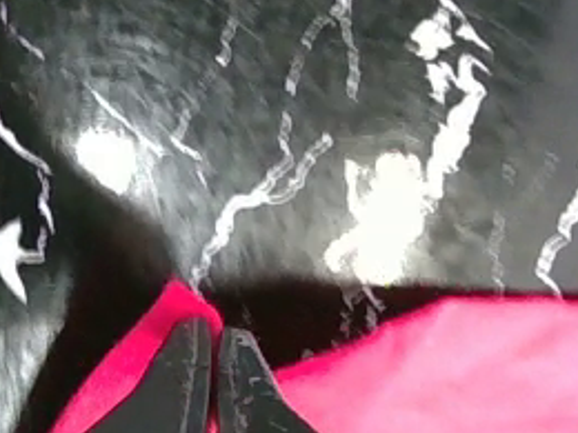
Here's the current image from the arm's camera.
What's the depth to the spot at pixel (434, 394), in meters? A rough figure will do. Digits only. 0.21
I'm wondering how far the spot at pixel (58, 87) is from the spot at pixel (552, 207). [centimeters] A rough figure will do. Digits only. 12
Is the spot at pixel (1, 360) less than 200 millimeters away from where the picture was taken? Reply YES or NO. YES.
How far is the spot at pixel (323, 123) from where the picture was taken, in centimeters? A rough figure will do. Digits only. 17
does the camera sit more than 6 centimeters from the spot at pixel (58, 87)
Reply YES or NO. YES.
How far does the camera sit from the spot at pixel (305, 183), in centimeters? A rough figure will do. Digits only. 18
